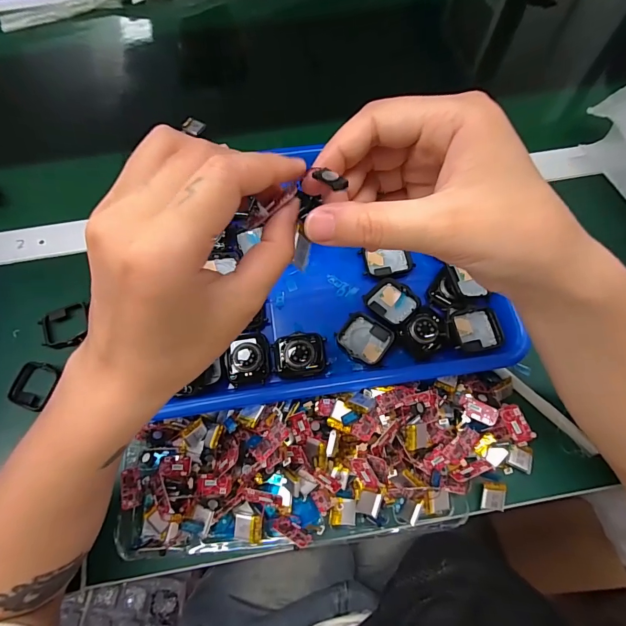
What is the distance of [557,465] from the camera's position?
30.4 cm

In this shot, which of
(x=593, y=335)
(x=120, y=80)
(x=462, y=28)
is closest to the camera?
(x=593, y=335)

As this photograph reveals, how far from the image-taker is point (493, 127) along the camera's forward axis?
0.150m

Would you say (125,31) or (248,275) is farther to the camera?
(125,31)

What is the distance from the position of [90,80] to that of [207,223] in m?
0.992

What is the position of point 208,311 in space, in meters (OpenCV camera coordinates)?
(-0.042, 0.000, 0.153)

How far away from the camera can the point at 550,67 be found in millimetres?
1534

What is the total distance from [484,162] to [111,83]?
3.454 ft

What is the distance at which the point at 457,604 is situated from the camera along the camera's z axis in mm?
325

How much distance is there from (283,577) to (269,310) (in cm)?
28.5

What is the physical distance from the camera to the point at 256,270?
16.6 cm

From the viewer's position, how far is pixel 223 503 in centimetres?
27.9

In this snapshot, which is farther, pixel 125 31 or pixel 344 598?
pixel 125 31

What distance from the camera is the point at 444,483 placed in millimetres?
289

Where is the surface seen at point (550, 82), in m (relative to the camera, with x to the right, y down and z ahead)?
(0.958, -0.928, 1.548)

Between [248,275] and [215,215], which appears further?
[248,275]

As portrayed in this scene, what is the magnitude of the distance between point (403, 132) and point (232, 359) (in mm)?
223

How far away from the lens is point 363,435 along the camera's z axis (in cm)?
28.7

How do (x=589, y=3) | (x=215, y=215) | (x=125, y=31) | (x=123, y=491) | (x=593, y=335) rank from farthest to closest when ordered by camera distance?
(x=589, y=3), (x=125, y=31), (x=123, y=491), (x=593, y=335), (x=215, y=215)

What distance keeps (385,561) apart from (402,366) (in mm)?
263

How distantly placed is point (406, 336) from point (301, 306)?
9.6 centimetres

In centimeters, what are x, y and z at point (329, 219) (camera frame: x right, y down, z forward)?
(0.7, -3.8, 15.7)

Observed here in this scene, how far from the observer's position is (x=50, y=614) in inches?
9.83
